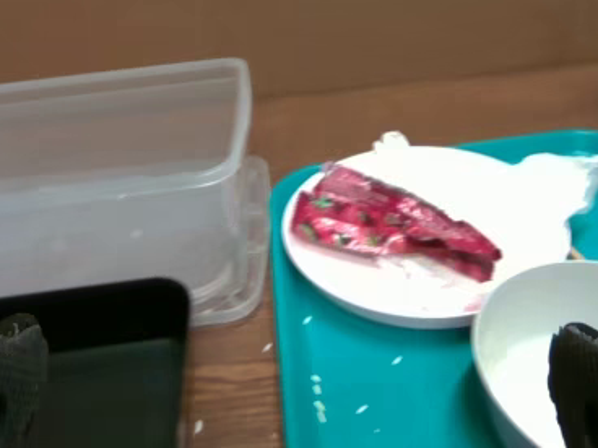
Prompt: gap between jaw tips and the teal tray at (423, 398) (millimetres)? Digits only.
Response: 199

